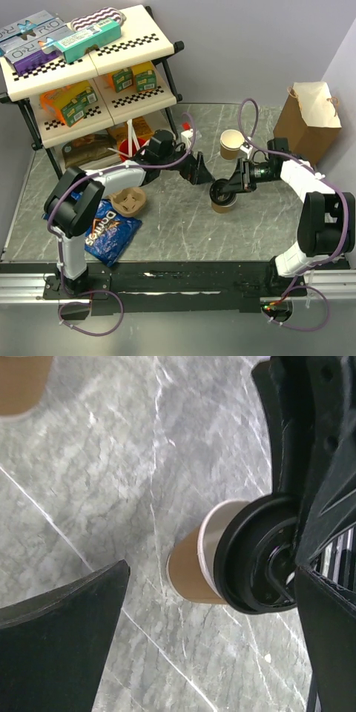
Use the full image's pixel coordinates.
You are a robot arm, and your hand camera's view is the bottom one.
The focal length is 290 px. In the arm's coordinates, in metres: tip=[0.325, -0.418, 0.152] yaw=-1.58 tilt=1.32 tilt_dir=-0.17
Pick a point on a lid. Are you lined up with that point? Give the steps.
Lid: at (256, 557)
Going straight down, the gripper lands at: (132, 604)
Gap right in the picture ≈ 0.032 m
Gap up in the picture ≈ 0.013 m
Picture right, in the arm's axes = (cos(yaw), sin(yaw)) = (cos(-1.58), sin(-1.58)) = (-0.009, -1.000)
Picture up, in the arm's axes = (-sin(yaw), cos(yaw)) = (1.000, -0.009)
Move = gap right × picture right + gap up × picture up = 0.032 × (-0.009, -1.000) + 0.013 × (1.000, -0.009) = (0.013, -0.032) m
Goal = tip + move = (0.325, -0.418) + (0.013, -0.032) = (0.338, -0.450) m
Length of the move = √(0.013² + (-0.032)²) = 0.035 m
Lined up (within 0.02 m)? 0.035 ≥ 0.02, so no
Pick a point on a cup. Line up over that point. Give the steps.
Cup: at (189, 574)
Going straight down, the gripper lands at: (132, 604)
Gap right in the picture ≈ 0.028 m
Gap up in the picture ≈ 0.020 m
Picture right, in the arm's axes = (cos(yaw), sin(yaw)) = (cos(-1.58), sin(-1.58)) = (-0.009, -1.000)
Picture up, in the arm's axes = (-sin(yaw), cos(yaw)) = (1.000, -0.009)
Move = gap right × picture right + gap up × picture up = 0.028 × (-0.009, -1.000) + 0.020 × (1.000, -0.009) = (0.020, -0.028) m
Goal = tip + move = (0.325, -0.418) + (0.020, -0.028) = (0.345, -0.446) m
Length of the move = √(0.020² + (-0.028)²) = 0.034 m
Lined up before moving (within 0.02 m)? 0.034 ≥ 0.02, so no
